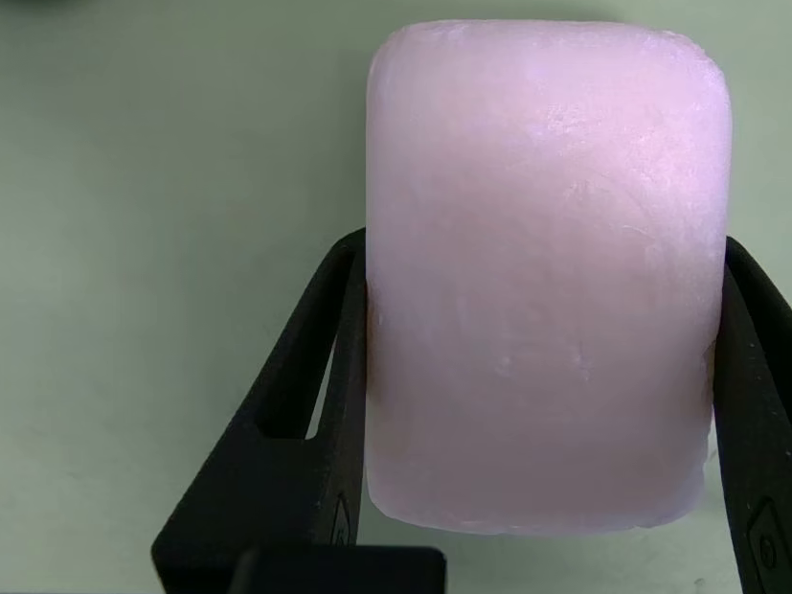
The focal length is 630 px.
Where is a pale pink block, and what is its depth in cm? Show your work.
Location: (550, 138)
Edges: (548, 22), (548, 533)
Size in the image = 533 - 22 = 511 px
True size ≈ 9.1 cm
Distance = focal length · true size / size in the image = 630 · 9.1 / 511 = 11.2 cm
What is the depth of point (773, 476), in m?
0.09
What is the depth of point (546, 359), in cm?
10.9
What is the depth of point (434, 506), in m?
0.11
